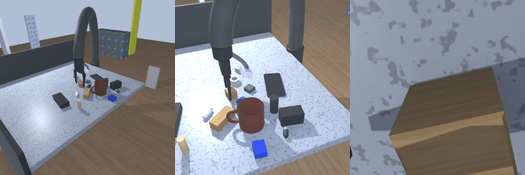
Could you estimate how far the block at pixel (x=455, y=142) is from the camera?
2.8 inches.

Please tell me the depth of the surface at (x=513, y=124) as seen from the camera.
4.2 inches.

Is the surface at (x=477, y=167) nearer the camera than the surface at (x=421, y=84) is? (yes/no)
Yes.

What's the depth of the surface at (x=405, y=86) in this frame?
4.0 inches.

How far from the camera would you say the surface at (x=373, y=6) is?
3.5 inches.

